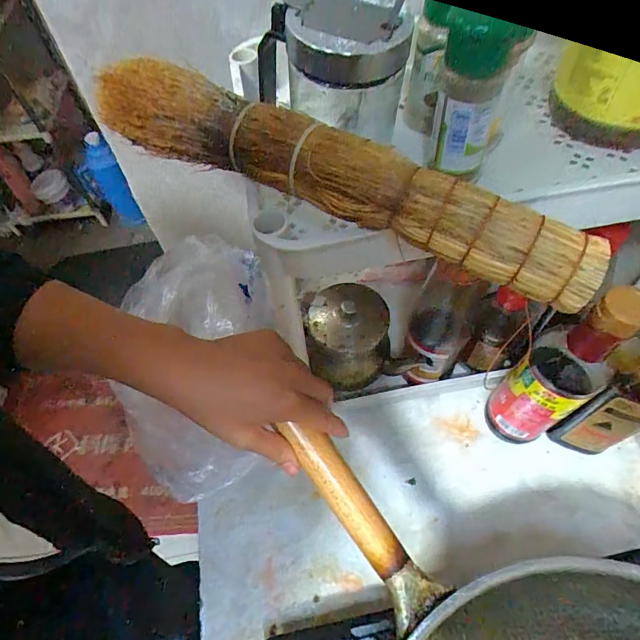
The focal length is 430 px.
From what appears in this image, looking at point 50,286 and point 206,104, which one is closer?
point 206,104

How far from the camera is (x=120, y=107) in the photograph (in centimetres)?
27.0

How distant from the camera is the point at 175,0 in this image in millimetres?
286

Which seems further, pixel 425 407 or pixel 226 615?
pixel 425 407

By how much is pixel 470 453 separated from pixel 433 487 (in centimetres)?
5.7

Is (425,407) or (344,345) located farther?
(425,407)

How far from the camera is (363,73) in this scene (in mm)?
253

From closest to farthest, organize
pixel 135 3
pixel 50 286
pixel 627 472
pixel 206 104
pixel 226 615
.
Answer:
1. pixel 206 104
2. pixel 50 286
3. pixel 135 3
4. pixel 226 615
5. pixel 627 472

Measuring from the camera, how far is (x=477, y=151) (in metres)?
0.288

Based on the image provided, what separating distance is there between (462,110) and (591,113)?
4.28 inches

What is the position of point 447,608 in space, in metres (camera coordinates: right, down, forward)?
(0.083, 0.189, 0.282)

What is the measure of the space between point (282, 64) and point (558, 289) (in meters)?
0.269

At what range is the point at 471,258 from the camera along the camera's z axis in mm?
206

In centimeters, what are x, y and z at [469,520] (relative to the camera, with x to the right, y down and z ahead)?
(15.5, 20.7, 44.5)

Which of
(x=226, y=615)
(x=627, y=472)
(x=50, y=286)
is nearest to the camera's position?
(x=50, y=286)

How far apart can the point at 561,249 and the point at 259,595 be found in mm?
408

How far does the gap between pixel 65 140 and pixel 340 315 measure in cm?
32.2

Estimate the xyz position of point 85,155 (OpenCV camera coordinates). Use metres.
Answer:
(-0.235, -0.165, 0.432)

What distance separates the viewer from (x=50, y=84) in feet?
1.227

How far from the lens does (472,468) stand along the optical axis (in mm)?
470

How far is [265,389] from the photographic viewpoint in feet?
0.947

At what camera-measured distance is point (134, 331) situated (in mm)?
298

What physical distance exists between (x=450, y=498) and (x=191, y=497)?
0.264 m
